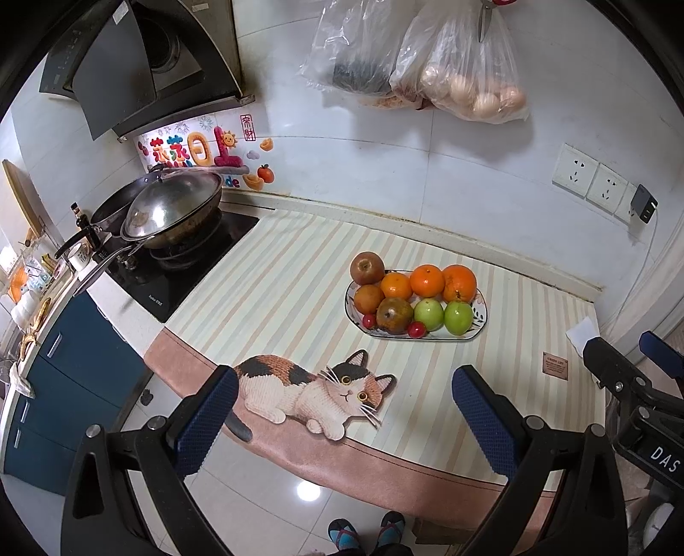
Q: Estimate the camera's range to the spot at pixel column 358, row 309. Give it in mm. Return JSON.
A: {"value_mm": 465}
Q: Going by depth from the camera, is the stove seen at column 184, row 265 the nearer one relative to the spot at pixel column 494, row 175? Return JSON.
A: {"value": false}
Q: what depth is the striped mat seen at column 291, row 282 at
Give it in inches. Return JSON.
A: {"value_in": 22.1}
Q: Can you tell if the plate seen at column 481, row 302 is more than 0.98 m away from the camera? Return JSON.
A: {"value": false}
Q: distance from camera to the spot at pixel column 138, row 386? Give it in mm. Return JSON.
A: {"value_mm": 1096}
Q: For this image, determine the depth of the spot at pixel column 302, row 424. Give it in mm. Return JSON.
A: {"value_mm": 370}
